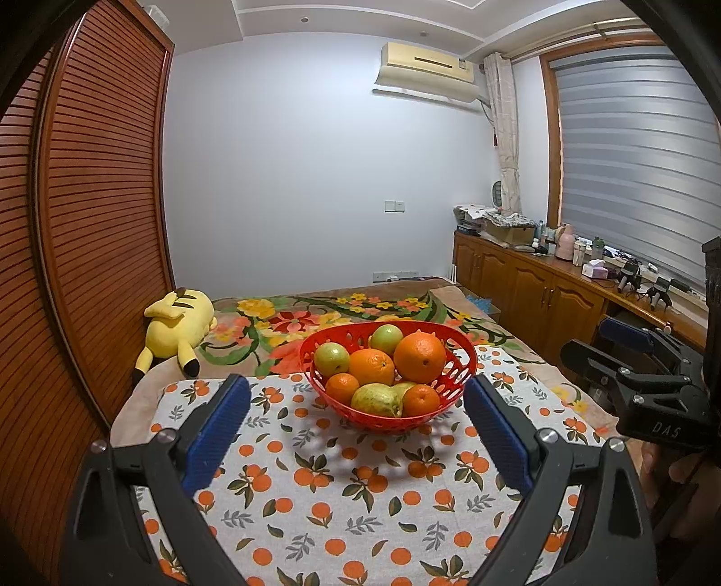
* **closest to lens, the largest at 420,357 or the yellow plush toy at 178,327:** The largest.
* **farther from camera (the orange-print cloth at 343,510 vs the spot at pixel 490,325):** The spot at pixel 490,325.
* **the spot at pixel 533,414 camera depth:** 0.4 m.
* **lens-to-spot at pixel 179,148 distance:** 1.6 m.
